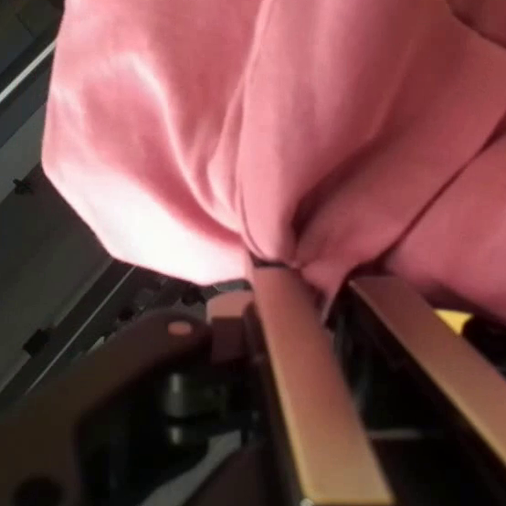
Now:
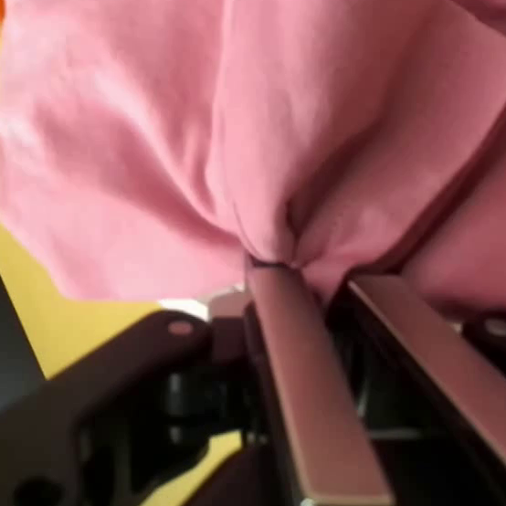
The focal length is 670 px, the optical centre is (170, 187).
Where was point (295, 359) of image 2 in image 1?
on the gripper
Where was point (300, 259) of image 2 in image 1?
moved
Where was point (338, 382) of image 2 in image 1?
on the gripper
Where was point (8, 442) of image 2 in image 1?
on the gripper
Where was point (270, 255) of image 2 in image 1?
moved
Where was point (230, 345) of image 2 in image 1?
on the gripper
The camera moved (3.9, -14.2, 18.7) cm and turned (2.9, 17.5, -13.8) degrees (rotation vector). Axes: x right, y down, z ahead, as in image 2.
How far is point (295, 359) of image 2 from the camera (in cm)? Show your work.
Match in image 1: it moves with the camera, so can't triangulate
Depth by eye ≈ 10.1 cm
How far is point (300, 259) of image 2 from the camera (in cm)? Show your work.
Match in image 1: it moved, so can't triangulate
Depth by eye ≈ 13.6 cm
